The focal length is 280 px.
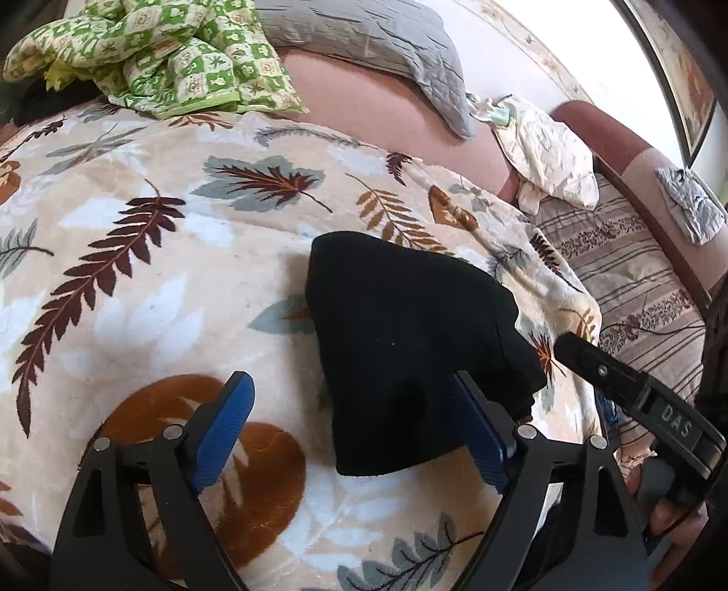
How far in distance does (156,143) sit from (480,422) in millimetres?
383

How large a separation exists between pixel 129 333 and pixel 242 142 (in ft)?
0.957

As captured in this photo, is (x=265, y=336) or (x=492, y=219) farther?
(x=492, y=219)

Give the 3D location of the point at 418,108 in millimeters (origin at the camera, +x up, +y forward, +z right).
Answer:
(411, 497, 150)

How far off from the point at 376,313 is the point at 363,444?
7.2cm

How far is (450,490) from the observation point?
15.2cm

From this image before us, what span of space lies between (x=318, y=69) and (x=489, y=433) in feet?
2.028

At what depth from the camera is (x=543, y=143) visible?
1.777ft

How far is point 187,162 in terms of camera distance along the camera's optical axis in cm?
24.9

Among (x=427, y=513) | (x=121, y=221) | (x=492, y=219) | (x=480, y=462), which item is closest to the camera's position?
(x=480, y=462)

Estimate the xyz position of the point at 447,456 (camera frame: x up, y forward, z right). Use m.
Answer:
(-0.115, 0.170, 0.071)

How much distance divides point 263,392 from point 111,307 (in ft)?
0.385

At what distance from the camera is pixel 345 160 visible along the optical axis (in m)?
0.389

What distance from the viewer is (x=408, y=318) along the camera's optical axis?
16.3cm

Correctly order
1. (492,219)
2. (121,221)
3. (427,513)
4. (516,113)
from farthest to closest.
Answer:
(516,113)
(492,219)
(121,221)
(427,513)

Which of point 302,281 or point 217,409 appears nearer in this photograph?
point 217,409

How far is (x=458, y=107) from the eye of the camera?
0.454m

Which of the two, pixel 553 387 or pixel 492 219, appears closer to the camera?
pixel 553 387

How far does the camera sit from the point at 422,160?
1.878 ft

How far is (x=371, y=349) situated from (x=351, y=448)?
5.2 centimetres

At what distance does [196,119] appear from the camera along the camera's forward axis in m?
0.303

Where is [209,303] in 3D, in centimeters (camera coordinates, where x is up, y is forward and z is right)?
(-0.4, 17.1, -9.4)

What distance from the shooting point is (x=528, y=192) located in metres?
0.634
